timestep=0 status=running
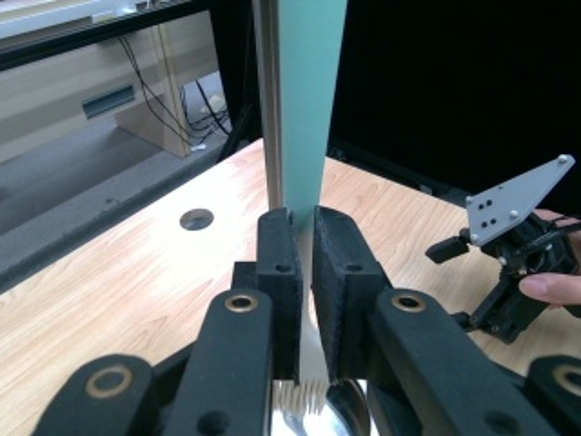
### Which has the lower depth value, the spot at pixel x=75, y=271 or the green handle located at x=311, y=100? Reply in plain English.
In the depth comparison of the spot at pixel x=75, y=271 and the green handle located at x=311, y=100, the closer one is the green handle located at x=311, y=100.

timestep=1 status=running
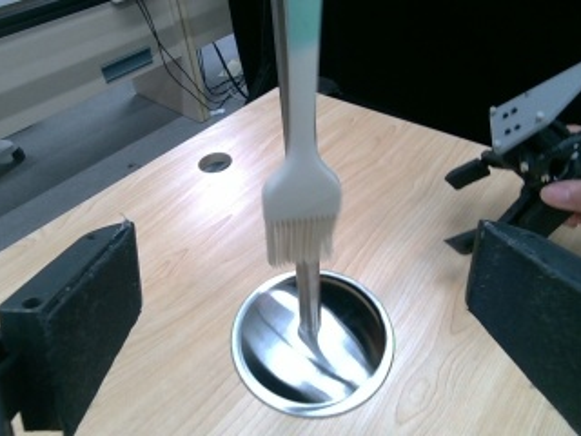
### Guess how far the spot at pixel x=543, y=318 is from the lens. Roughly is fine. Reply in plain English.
The spot at pixel x=543, y=318 lies at roughly 8 cm from the camera.

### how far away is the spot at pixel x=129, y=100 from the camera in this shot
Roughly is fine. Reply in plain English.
The image puts the spot at pixel x=129, y=100 at a depth of 211 cm.

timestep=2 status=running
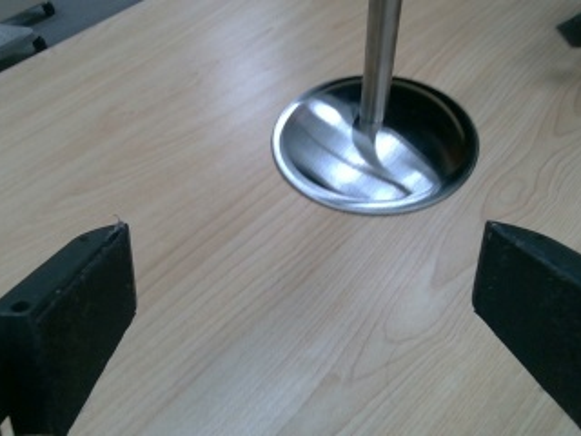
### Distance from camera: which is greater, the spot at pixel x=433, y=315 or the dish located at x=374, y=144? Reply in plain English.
Of the spot at pixel x=433, y=315 and the dish located at x=374, y=144, the one with the larger depth is the dish located at x=374, y=144.

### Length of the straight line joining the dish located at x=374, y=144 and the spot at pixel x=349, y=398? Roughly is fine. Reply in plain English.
The spot at pixel x=349, y=398 lies at a distance from the dish located at x=374, y=144 of about 17 cm.

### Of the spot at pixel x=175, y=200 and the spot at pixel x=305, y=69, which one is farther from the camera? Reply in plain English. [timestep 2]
Of the pair the spot at pixel x=305, y=69 and the spot at pixel x=175, y=200, the one farther out is the spot at pixel x=305, y=69.

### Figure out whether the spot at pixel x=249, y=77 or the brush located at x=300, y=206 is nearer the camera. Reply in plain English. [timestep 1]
Between the brush located at x=300, y=206 and the spot at pixel x=249, y=77, the one more in the foreground is the brush located at x=300, y=206.

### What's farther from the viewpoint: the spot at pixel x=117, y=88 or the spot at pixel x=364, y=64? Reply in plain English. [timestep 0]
Seen from the camera, of the spot at pixel x=117, y=88 and the spot at pixel x=364, y=64 the further one is the spot at pixel x=117, y=88.

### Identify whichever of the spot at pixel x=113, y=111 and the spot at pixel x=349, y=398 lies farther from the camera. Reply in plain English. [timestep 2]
Between the spot at pixel x=113, y=111 and the spot at pixel x=349, y=398, the greater distance from the camera belongs to the spot at pixel x=113, y=111.

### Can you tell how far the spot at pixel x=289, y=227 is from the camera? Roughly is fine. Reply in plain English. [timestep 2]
The spot at pixel x=289, y=227 sits 26 cm from the camera.

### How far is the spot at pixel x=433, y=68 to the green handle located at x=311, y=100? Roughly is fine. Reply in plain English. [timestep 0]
The segment joining the spot at pixel x=433, y=68 and the green handle located at x=311, y=100 has a length of 104 cm.

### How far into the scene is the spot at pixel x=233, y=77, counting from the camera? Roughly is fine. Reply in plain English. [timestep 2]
Seen from the camera, the spot at pixel x=233, y=77 lies at a depth of 36 cm.

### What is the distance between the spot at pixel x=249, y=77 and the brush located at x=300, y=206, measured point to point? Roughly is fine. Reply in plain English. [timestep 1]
Between the spot at pixel x=249, y=77 and the brush located at x=300, y=206, the distance is 174 cm.

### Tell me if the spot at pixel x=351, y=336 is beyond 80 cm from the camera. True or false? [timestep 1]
false

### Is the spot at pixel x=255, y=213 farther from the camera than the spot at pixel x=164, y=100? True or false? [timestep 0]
false

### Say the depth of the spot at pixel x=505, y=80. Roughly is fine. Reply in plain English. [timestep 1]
The camera sees the spot at pixel x=505, y=80 at a depth of 98 cm.

